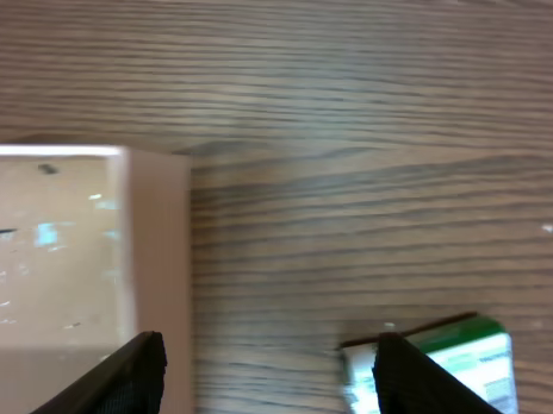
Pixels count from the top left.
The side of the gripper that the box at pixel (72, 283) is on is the left.
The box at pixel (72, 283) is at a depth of 23 cm.
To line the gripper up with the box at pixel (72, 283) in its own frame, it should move 11 cm left and 6 cm down.
